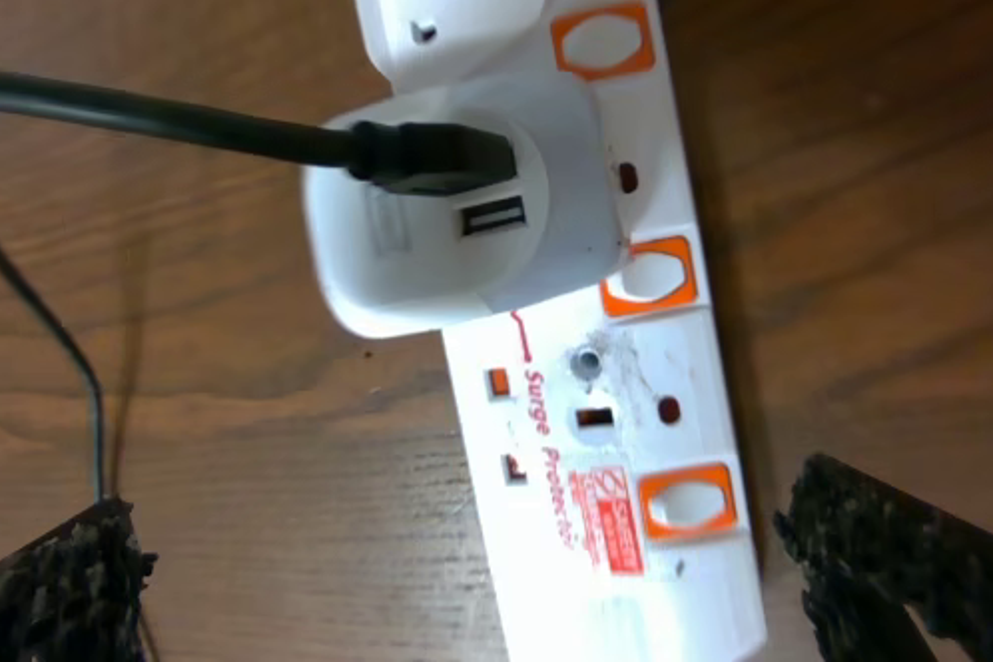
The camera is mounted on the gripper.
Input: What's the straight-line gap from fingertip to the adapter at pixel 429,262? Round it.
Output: The fingertips are 6 cm from the adapter at pixel 429,262.
